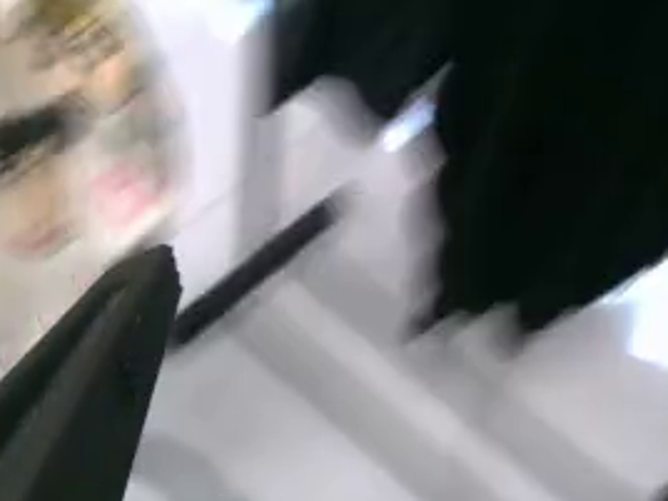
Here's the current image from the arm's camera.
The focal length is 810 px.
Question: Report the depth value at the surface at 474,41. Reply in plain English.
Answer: It's about 57.4 cm away.

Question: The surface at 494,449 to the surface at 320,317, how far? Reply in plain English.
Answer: They're about 33.5 cm apart.

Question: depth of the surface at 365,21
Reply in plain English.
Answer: About 56.3 cm.

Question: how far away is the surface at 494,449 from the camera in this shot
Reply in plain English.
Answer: Looks like 118.1 cm.

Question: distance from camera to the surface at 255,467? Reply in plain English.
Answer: Maybe 113.7 cm.

